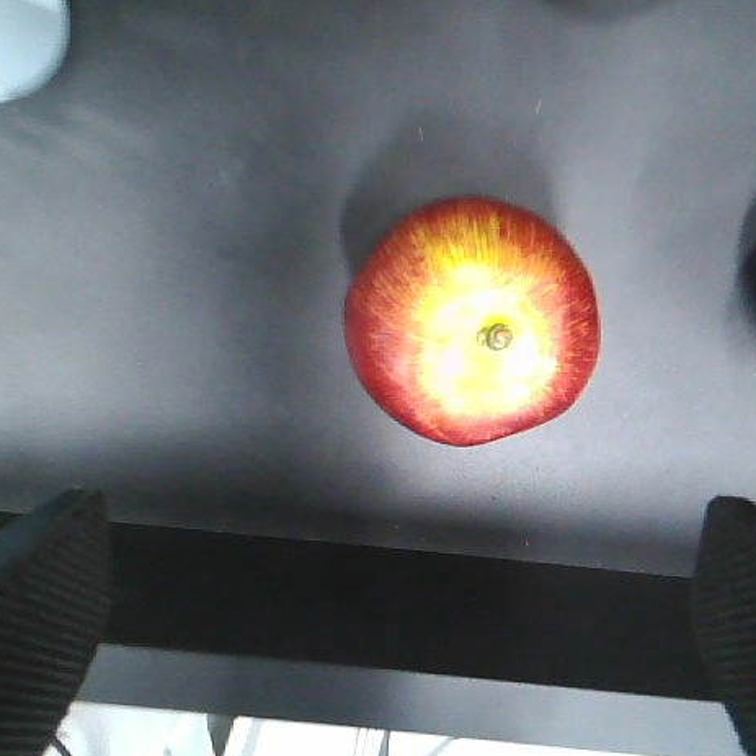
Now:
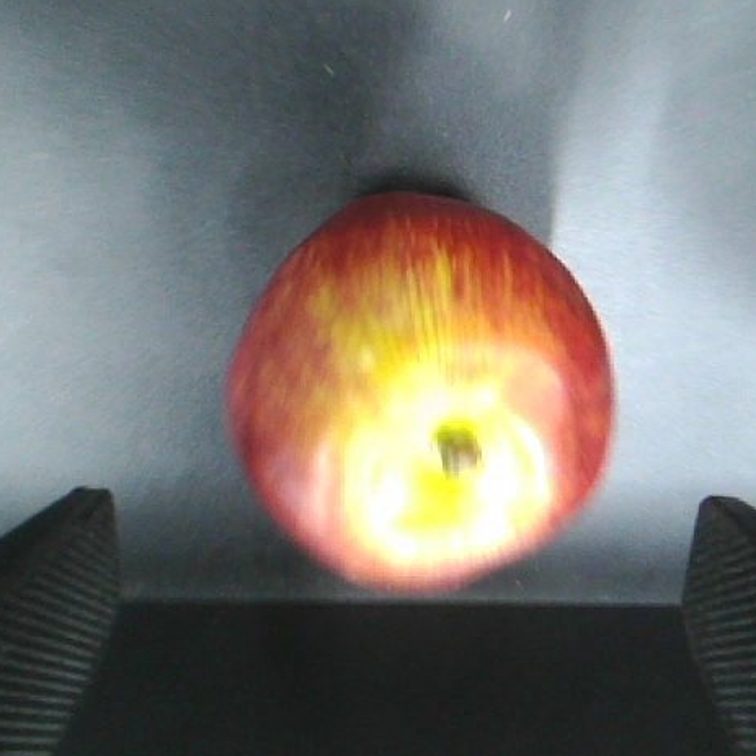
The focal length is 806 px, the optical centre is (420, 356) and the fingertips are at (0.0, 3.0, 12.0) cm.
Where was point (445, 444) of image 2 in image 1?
[489, 328]
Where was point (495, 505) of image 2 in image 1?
[519, 376]
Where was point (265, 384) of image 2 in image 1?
[376, 287]
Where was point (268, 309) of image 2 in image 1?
[379, 251]
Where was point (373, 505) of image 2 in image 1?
[440, 368]
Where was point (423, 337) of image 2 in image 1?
[481, 253]
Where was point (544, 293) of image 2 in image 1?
[554, 243]
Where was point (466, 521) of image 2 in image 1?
[499, 385]
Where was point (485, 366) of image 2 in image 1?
[518, 277]
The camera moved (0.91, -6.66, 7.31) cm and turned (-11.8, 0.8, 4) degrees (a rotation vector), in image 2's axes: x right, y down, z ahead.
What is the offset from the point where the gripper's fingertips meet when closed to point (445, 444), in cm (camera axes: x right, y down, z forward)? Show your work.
Match in image 1: (489, 328)
Lens distortion: small
With the camera's turn undone = (489, 328) rotated by (11.8, -0.8, -4) degrees = (471, 154)
Shift in y = 154 − 444 = -290 px
Pixels from centre = 154 − 356 = -202 px
Depth = (focal length × move down − pixels from centre × move ahead) / shift = (806 × (-6.66) − (-202) × 7.31) / (-290) = (-5367.96 − (-1476.62)) / (-290) = -3891.34 / (-290) = 13.4 cm
Right of the camera = (x − centre x) × depth / focal length = (445 − 420) × 13.4 / 806 = 0.4 cm
Down from the camera = (y − centre y) × depth / focal length = (444 − 356) × 13.4 / 806 = 1.5 cm
Offset = (right, down, depth) − fingertips = (0.4, 1.5, 13.4) − (0.0, 3.0, 12.0) = (0.4, -1.5, 1.4) cm
Between the fingers? no
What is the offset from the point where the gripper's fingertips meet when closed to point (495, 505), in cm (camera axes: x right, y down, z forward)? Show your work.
Match in image 1: (519, 376)
Lens distortion: small
With the camera's turn undone = (519, 376) rotated by (11.8, -0.8, -4) degrees = (504, 202)
Shift in y = 202 − 505 = -303 px
Pixels from centre = 202 − 356 = -154 px
Depth = (focal length × move down − pixels from centre × move ahead) / shift = (806 × (-6.66) − (-154) × 7.31) / (-303) = (-5367.96 − (-1125.74)) / (-303) = -4242.22 / (-303) = 14.0 cm
Right of the camera = (x − centre x) × depth / focal length = (495 − 420) × 14.0 / 806 = 1.3 cm
Down from the camera = (y − centre y) × depth / focal length = (505 − 356) × 14.0 / 806 = 2.6 cm
Offset = (right, down, depth) − fingertips = (1.3, 2.6, 14.0) − (0.0, 3.0, 12.0) = (1.3, -0.4, 2.0) cm
Between the fingers? no
